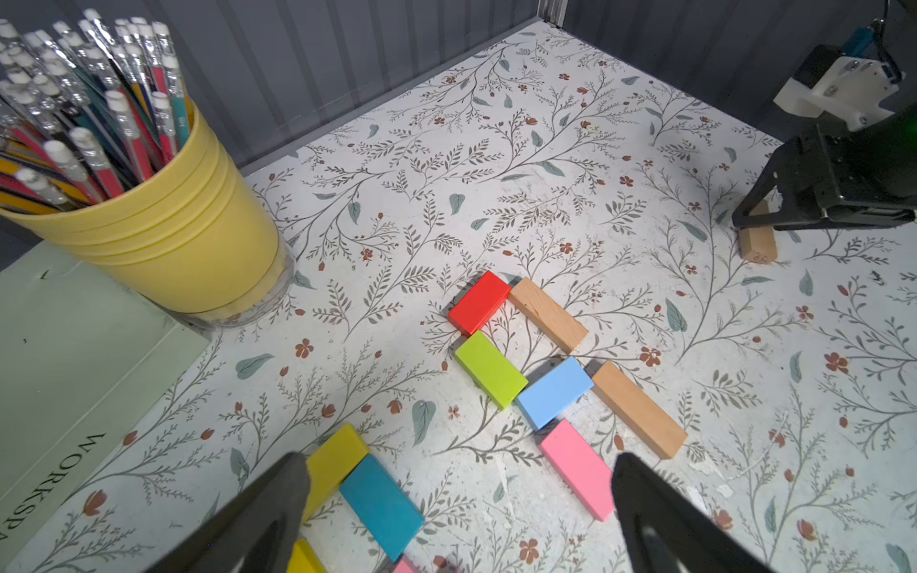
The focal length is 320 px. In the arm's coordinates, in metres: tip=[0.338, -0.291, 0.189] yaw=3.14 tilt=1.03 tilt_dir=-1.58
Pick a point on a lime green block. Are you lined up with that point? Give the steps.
Lime green block: at (501, 380)
Spot straight below the gripper: (457, 486)
Error right in the picture ~ 0.037 m
Error up in the picture ~ 0.070 m
Picture right, in the arm's axes = (cos(yaw), sin(yaw)) = (cos(3.14), sin(3.14)) = (-1.000, 0.002)
Picture up, in the arm's axes = (-sin(yaw), cos(yaw)) = (-0.002, -1.000)
Move = error right * picture right + error up * picture up = 0.037 * (-1.000, 0.002) + 0.070 * (-0.002, -1.000) = (-0.037, -0.070) m
Target = tip + move = (0.338, -0.291) + (-0.037, -0.070) = (0.301, -0.361) m
Length of the move = sqrt((-0.037)**2 + (-0.070)**2) = 0.079 m
Lined up (within 0.02 m)? 0.079 >= 0.02, so no
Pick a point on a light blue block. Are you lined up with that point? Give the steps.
Light blue block: at (546, 398)
Spot straight below the gripper: (457, 486)
Error right in the picture ~ 0.072 m
Error up in the picture ~ 0.056 m
Picture right, in the arm's axes = (cos(yaw), sin(yaw)) = (cos(3.14), sin(3.14)) = (-1.000, 0.002)
Picture up, in the arm's axes = (-sin(yaw), cos(yaw)) = (-0.002, -1.000)
Move = error right * picture right + error up * picture up = 0.072 * (-1.000, 0.002) + 0.056 * (-0.002, -1.000) = (-0.072, -0.056) m
Target = tip + move = (0.338, -0.291) + (-0.072, -0.056) = (0.266, -0.347) m
Length of the move = sqrt((-0.072)**2 + (-0.056)**2) = 0.091 m
Lined up (within 0.02 m)? 0.091 >= 0.02, so no
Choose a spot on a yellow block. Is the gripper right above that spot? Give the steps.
Yellow block: at (342, 452)
Spot straight below the gripper: (457, 486)
Error right in the picture ~ -0.087 m
Error up in the picture ~ 0.021 m
Picture right, in the arm's axes = (cos(yaw), sin(yaw)) = (cos(3.14), sin(3.14)) = (-1.000, 0.002)
Picture up, in the arm's axes = (-sin(yaw), cos(yaw)) = (-0.002, -1.000)
Move = error right * picture right + error up * picture up = -0.087 * (-1.000, 0.002) + 0.021 * (-0.002, -1.000) = (0.087, -0.021) m
Target = tip + move = (0.338, -0.291) + (0.087, -0.021) = (0.425, -0.312) m
Length of the move = sqrt(0.087**2 + (-0.021)**2) = 0.089 m
Lined up (within 0.02 m)? 0.089 >= 0.02, so no
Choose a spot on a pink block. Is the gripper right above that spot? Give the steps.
Pink block: at (565, 448)
Spot straight below the gripper: (457, 486)
Error right in the picture ~ 0.082 m
Error up in the picture ~ 0.022 m
Picture right, in the arm's axes = (cos(yaw), sin(yaw)) = (cos(3.14), sin(3.14)) = (-1.000, 0.002)
Picture up, in the arm's axes = (-sin(yaw), cos(yaw)) = (-0.002, -1.000)
Move = error right * picture right + error up * picture up = 0.082 * (-1.000, 0.002) + 0.022 * (-0.002, -1.000) = (-0.082, -0.022) m
Target = tip + move = (0.338, -0.291) + (-0.082, -0.022) = (0.256, -0.313) m
Length of the move = sqrt((-0.082)**2 + (-0.022)**2) = 0.085 m
Lined up (within 0.02 m)? 0.085 >= 0.02, so no
